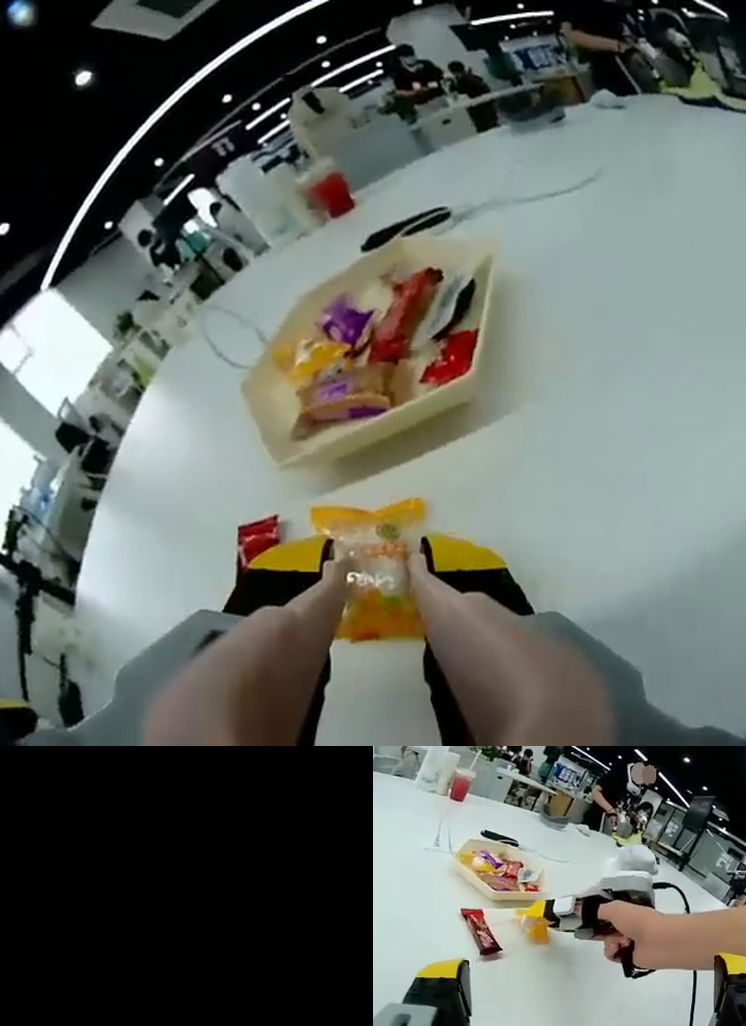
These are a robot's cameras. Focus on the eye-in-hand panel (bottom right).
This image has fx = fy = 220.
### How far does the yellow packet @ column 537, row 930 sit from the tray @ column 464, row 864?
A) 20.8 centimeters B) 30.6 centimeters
A) 20.8 centimeters

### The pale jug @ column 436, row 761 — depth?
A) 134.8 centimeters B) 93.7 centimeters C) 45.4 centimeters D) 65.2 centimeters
D) 65.2 centimeters

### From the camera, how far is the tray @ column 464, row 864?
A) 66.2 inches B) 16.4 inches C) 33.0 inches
B) 16.4 inches

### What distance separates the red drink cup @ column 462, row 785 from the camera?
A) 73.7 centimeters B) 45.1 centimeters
A) 73.7 centimeters

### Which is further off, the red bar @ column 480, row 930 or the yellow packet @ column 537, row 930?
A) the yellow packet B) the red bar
A) the yellow packet

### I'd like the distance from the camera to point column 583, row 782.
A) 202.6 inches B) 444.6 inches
A) 202.6 inches

